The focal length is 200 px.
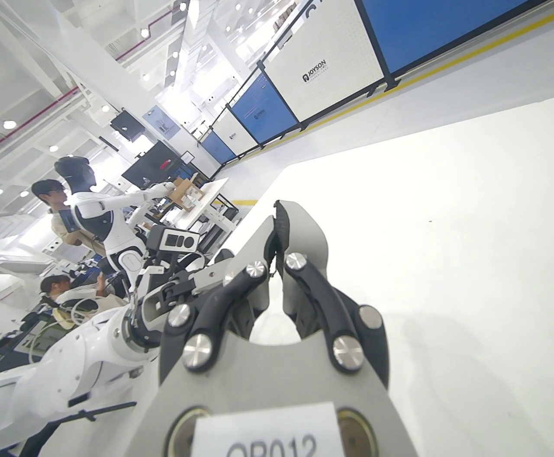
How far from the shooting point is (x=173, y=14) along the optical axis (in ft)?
12.254

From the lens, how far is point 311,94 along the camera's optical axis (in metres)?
2.698

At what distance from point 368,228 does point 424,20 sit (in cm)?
239.4

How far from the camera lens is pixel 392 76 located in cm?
209.9

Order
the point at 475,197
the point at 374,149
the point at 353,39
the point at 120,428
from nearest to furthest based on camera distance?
the point at 475,197, the point at 374,149, the point at 120,428, the point at 353,39

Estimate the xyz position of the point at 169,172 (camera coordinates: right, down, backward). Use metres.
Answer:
(-2.208, -0.756, -3.485)

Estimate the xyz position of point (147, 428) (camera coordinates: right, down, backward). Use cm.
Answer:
(-3.6, 5.3, -4.7)

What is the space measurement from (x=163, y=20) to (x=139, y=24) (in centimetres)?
49.0

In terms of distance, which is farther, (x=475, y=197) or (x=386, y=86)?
(x=386, y=86)

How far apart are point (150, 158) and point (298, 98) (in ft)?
8.868

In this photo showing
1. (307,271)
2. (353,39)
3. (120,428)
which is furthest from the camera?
(353,39)

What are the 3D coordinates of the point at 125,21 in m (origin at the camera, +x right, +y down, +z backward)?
(-2.886, -3.353, -3.325)

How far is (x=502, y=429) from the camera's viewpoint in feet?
0.452

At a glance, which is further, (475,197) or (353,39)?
(353,39)

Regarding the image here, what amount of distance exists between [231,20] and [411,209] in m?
5.983

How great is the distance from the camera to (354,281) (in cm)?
28.7

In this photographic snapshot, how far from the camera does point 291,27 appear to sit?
2.266 meters

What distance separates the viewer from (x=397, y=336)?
8.42 inches

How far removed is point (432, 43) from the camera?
1.752 m

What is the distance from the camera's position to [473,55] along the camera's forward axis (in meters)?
1.556

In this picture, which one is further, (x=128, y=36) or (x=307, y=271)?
(x=128, y=36)

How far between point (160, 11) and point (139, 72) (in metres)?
1.196

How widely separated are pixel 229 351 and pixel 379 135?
6.641 feet
